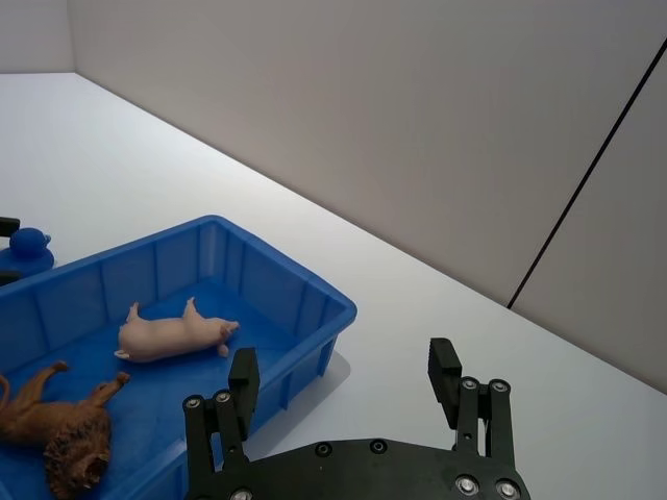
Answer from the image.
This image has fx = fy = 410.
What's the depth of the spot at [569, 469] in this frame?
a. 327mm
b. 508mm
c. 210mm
a

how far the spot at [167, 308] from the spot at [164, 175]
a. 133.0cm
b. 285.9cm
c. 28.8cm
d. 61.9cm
c

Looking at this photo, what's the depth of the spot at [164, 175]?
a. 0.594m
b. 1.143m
a

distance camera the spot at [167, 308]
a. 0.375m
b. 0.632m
a

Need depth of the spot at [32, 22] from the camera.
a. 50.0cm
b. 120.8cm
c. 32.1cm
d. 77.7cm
d

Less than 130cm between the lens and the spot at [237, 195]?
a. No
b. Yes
b

